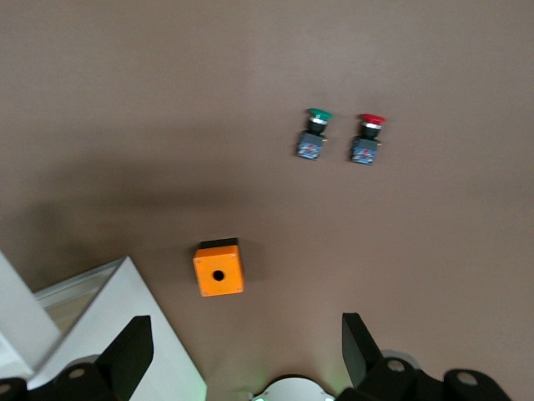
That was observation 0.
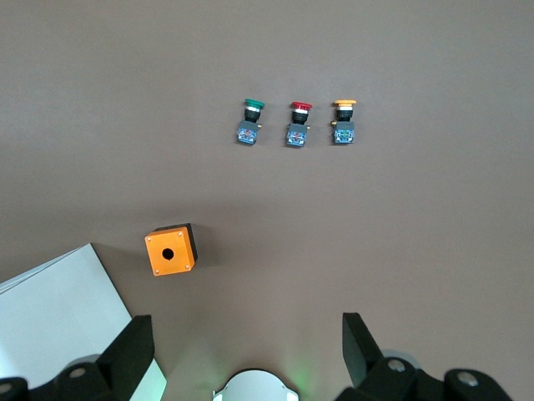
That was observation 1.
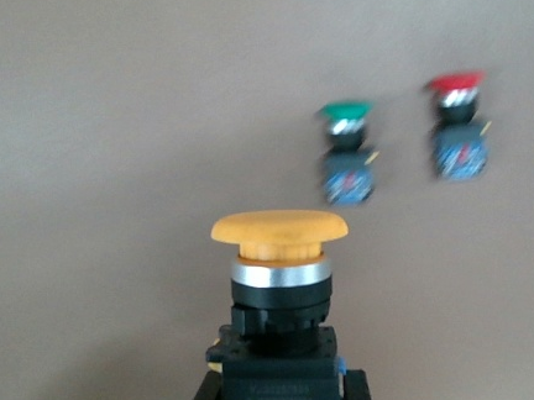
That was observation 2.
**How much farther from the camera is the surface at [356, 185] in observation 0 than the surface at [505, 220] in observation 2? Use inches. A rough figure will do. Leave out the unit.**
7

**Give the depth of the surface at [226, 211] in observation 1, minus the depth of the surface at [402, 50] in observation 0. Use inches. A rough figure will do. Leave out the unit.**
6

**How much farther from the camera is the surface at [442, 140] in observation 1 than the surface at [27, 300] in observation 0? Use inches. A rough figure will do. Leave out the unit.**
9

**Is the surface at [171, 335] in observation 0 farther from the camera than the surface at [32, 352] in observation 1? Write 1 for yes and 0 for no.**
1

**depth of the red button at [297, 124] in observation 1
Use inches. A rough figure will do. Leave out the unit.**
23

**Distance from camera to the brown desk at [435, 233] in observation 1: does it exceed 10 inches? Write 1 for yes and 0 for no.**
1

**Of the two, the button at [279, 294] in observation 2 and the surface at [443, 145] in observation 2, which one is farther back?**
surface at [443, 145] in observation 2

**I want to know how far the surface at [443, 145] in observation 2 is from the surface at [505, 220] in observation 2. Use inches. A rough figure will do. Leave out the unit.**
4

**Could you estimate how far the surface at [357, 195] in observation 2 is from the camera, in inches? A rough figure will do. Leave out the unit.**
15

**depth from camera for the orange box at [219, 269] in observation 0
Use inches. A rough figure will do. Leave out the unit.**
22

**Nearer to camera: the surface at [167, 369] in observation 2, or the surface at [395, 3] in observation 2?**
surface at [395, 3] in observation 2

